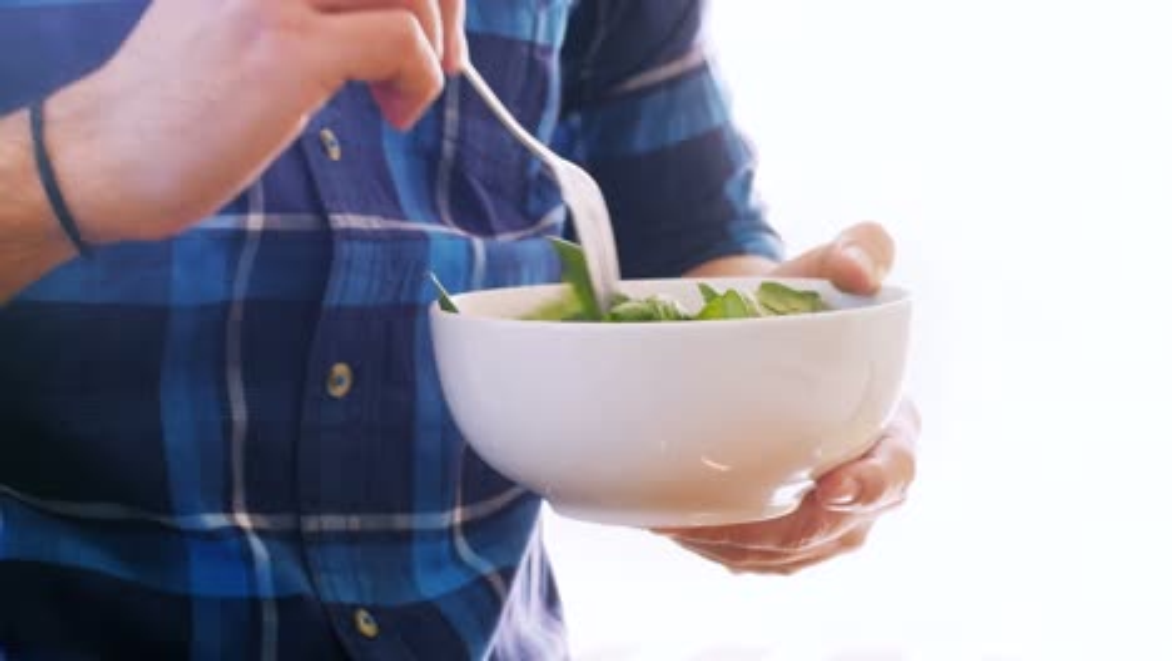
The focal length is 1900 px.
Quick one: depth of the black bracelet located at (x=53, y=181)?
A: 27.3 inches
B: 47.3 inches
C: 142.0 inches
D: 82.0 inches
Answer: A
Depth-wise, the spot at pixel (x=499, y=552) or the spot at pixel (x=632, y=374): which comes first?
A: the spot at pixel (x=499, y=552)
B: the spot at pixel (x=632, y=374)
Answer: B
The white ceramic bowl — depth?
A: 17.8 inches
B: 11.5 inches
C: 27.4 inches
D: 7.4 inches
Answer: C
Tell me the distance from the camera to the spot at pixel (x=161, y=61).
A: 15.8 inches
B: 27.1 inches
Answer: B
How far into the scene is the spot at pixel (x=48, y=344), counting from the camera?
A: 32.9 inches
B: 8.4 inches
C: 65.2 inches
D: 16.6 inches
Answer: A
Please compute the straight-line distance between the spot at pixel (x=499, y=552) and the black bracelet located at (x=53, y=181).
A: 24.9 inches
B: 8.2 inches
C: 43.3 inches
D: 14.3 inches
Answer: D
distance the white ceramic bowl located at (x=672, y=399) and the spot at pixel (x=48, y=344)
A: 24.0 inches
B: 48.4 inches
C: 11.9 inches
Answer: C
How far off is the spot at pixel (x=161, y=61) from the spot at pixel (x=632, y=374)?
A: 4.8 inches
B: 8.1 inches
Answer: B
